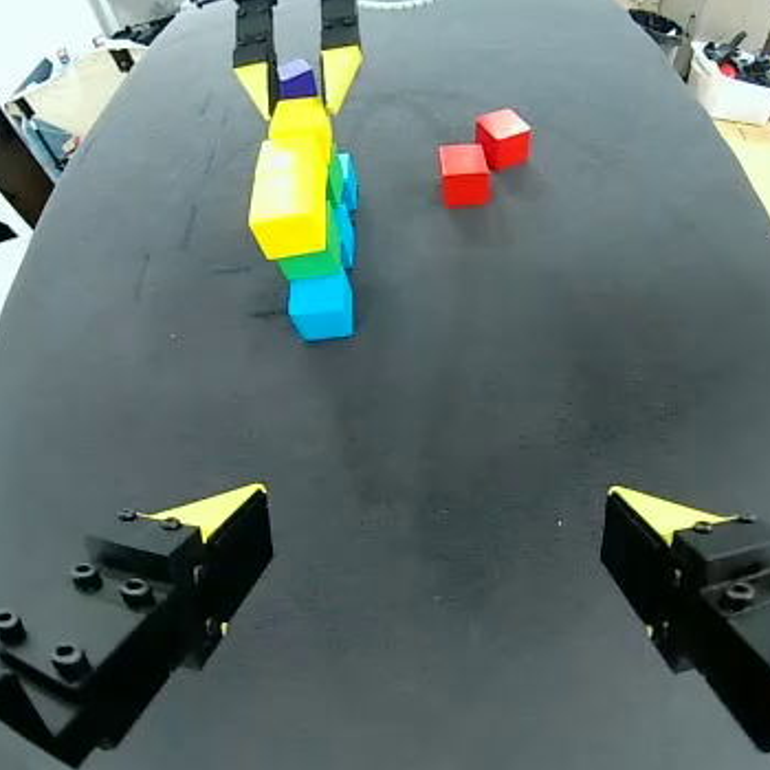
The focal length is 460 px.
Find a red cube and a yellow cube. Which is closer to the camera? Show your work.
Red cube: at (465, 161), depth ~ 28.9 cm
Yellow cube: at (284, 214), depth ~ 19.5 cm
Depths: 19.5 < 28.9
Closer to the camera: yellow cube
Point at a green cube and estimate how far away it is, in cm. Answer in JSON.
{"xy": [313, 265], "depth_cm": 23.2}
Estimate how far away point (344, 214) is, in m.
0.27
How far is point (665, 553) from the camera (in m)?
0.07
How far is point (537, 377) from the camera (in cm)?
24.9
